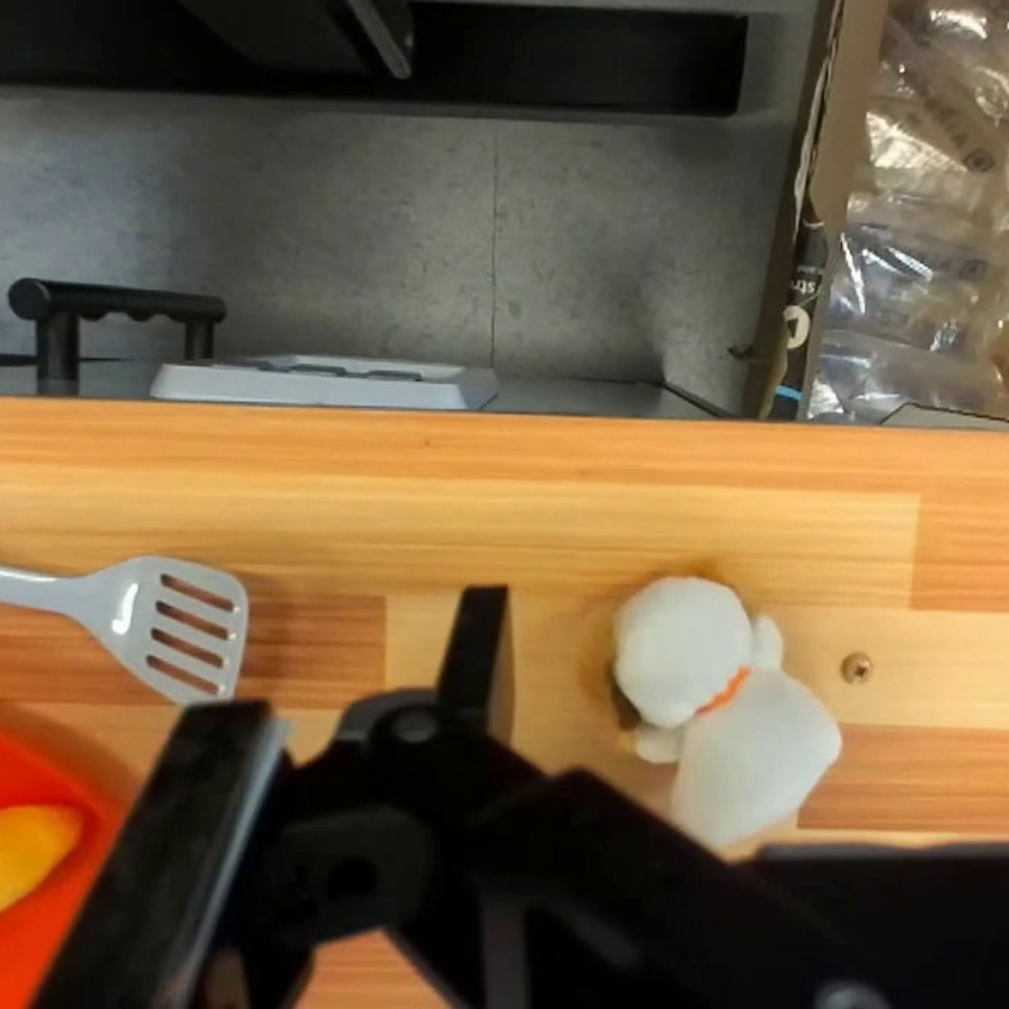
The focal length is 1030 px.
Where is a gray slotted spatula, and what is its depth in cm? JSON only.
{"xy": [163, 607], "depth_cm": 25.5}
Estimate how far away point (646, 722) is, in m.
0.246
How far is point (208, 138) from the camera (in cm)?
78.3
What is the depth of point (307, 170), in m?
0.791
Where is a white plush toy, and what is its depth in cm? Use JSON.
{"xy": [742, 726], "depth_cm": 24.0}
